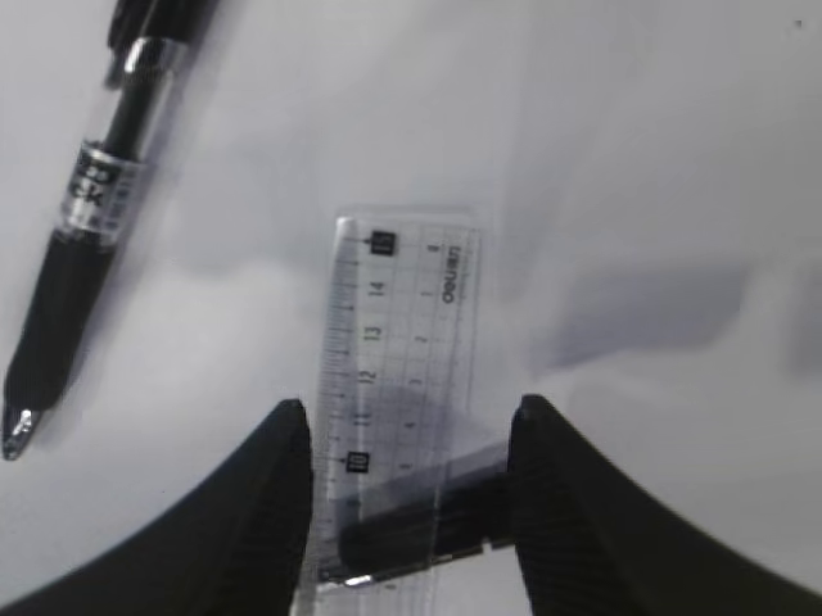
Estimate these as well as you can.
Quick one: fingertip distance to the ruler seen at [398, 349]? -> About 25 millimeters.
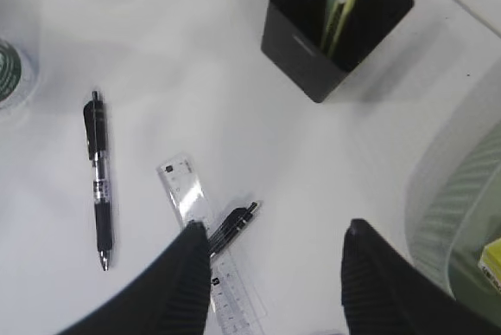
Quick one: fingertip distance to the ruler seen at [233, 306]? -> About 256 millimeters.
